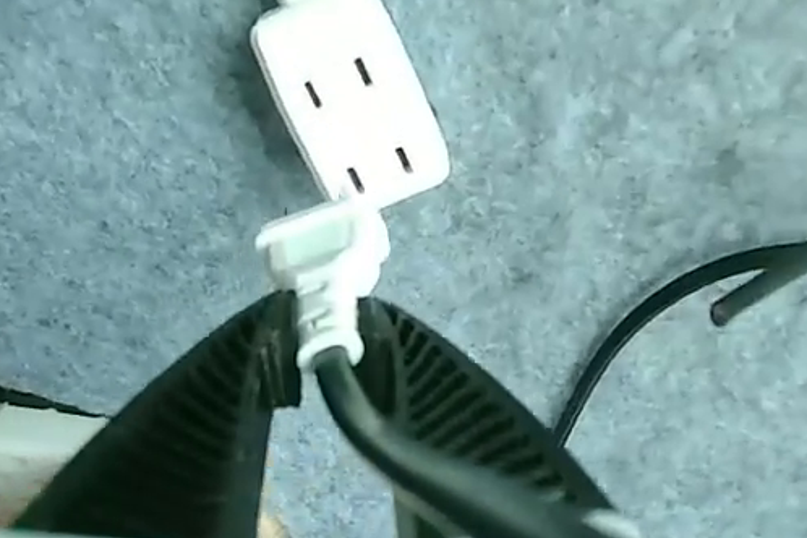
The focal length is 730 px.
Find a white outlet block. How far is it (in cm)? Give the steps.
Location: (350, 102)
Opposite edges: (278, 112), (407, 54)
Span in the image = √((407 − 278)² + (112 − 54)²) = 141 px
Actual span ≈ 3.1 cm
Distance from the camera = focal length × actual span ÷ span in the image = 730 × 3.1 ÷ 141 = 16.0 cm
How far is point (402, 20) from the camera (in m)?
0.17
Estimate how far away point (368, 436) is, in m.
0.09
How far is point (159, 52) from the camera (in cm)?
17.2
